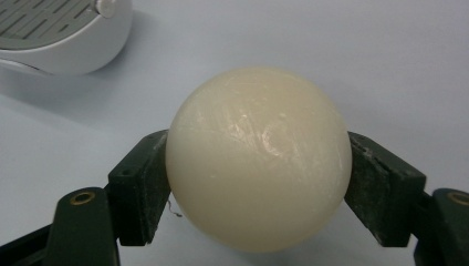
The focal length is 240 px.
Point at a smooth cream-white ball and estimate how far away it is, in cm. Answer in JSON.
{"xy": [259, 153], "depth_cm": 7.2}
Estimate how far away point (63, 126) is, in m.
0.164
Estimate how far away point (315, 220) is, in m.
0.074
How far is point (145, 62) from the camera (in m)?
0.169
